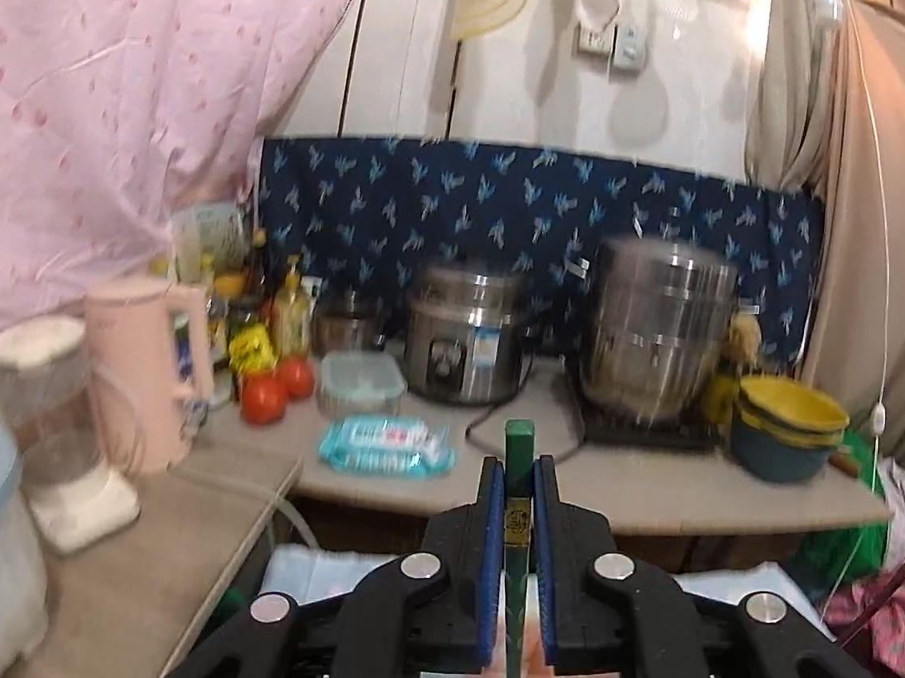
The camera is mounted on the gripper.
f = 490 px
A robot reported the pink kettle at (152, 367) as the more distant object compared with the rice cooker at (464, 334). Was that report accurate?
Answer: no
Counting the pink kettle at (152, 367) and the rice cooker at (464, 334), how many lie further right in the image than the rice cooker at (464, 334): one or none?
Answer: none
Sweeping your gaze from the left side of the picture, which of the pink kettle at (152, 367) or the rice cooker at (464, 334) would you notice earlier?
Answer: the pink kettle
